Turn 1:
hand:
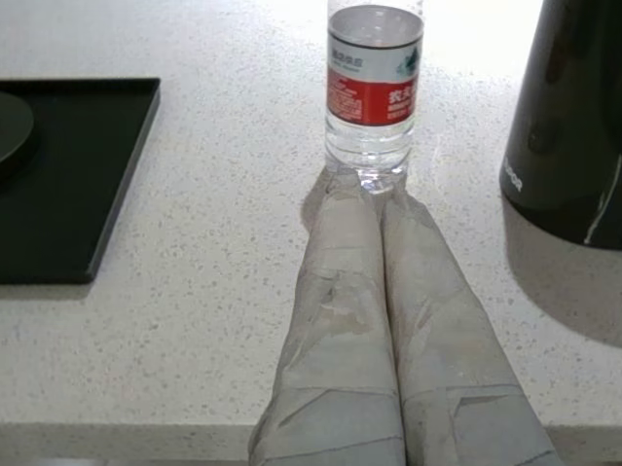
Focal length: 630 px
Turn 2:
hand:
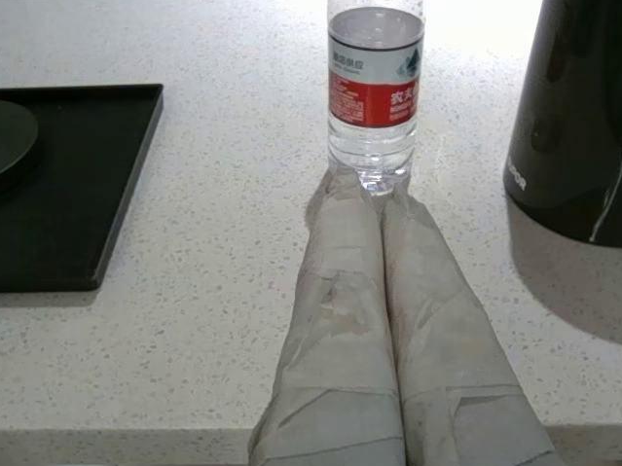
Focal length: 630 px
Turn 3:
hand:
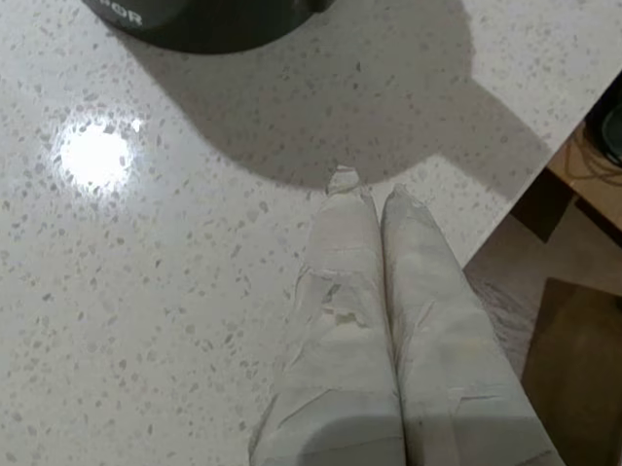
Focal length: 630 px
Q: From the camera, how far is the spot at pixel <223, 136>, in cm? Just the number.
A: 27.6
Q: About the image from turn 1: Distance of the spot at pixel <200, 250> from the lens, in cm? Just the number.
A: 41.6
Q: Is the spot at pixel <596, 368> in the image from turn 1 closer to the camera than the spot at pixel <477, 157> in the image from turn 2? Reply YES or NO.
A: YES
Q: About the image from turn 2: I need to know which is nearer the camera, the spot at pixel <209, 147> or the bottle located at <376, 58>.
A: bottle located at <376, 58>
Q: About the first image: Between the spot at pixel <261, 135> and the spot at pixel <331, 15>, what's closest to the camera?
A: spot at pixel <331, 15>
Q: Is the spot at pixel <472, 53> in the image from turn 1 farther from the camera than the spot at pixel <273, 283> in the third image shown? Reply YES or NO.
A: YES
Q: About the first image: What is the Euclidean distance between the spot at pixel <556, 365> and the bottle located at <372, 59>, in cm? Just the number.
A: 21.2
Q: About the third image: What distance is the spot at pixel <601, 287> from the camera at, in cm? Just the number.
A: 132.4
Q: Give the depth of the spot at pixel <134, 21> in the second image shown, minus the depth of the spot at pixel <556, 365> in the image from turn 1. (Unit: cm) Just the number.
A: 33.5
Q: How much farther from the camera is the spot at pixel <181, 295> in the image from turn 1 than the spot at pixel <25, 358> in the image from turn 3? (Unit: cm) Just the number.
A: 13.9
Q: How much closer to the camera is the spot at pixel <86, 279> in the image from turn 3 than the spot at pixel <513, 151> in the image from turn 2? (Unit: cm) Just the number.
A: 17.9
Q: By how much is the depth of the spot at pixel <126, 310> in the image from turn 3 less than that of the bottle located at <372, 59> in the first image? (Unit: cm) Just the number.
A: 13.0
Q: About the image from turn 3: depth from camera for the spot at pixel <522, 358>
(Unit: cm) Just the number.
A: 126.3
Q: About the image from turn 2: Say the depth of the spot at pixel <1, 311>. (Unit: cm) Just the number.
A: 38.8
